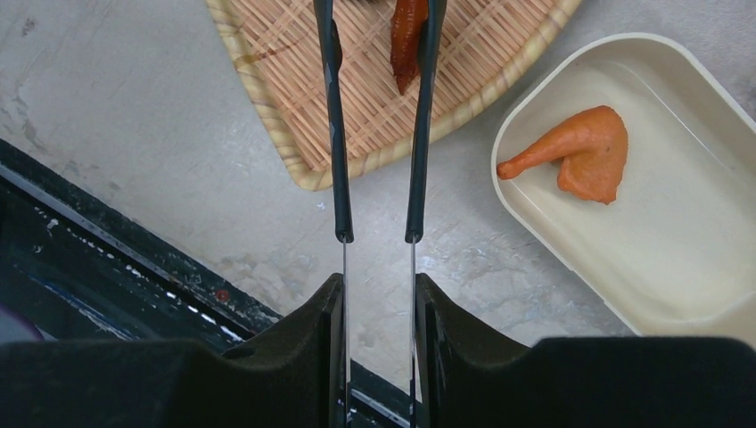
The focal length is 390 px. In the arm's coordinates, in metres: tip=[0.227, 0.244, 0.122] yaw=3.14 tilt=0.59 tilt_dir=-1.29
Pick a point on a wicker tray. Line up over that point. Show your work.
Wicker tray: pixel (499, 31)
Going straight down, the gripper lands at: (412, 217)
Gap right in the image: about 0.046 m
Gap up in the image: about 0.107 m
Image right, in the arm's axes = (cos(yaw), sin(yaw)) = (cos(3.14), sin(3.14)) = (-1.000, 0.002)
Image up, in the arm's axes = (-sin(yaw), cos(yaw)) = (-0.002, -1.000)
Move = gap right * image right + gap up * image up = 0.046 * (-1.000, 0.002) + 0.107 * (-0.002, -1.000) = (-0.046, -0.107) m
Target = tip + move = (0.227, 0.244) + (-0.046, -0.107) = (0.181, 0.137) m
Length of the move = sqrt((-0.046)^2 + (-0.107)^2) = 0.116 m
Lined up before moving (within 0.02 m)? 0.116 >= 0.02, so no
